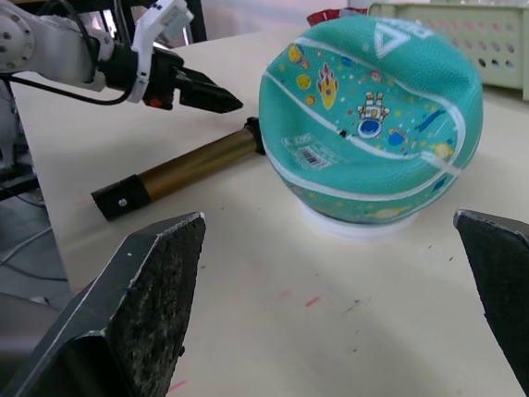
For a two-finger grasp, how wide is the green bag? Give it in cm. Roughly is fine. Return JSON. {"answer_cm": 17}
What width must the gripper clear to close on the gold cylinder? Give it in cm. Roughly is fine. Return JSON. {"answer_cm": 3}
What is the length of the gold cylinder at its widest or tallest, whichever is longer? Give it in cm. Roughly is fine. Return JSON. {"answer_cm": 13}
